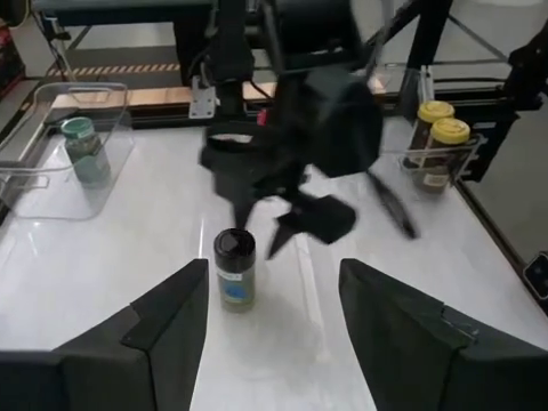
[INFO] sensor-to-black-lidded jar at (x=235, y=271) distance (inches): 15
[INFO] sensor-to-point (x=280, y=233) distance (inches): 16
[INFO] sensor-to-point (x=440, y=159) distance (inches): 22
